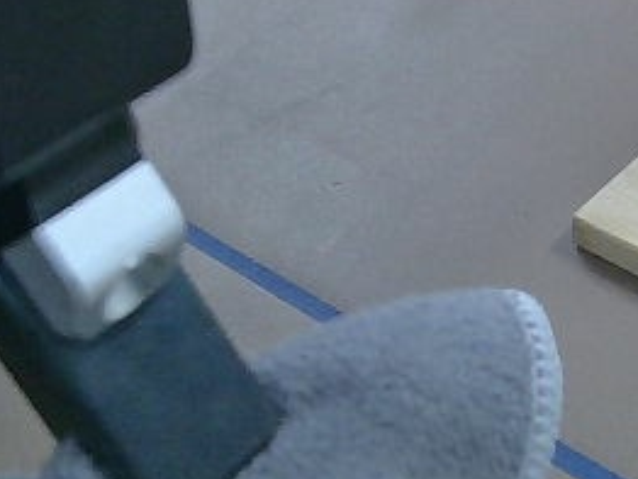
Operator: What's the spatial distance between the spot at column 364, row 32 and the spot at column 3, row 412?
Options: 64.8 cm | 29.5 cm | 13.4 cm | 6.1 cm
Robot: 29.5 cm
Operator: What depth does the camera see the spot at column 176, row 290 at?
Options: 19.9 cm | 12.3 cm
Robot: 19.9 cm
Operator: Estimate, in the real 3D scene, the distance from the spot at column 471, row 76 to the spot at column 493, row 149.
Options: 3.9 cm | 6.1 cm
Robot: 6.1 cm
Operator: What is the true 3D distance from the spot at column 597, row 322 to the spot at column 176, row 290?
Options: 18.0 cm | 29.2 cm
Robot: 29.2 cm
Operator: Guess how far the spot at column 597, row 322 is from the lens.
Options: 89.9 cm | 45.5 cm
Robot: 45.5 cm
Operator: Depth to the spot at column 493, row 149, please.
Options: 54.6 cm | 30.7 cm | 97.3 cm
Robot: 54.6 cm
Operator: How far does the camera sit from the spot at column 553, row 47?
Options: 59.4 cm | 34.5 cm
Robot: 59.4 cm
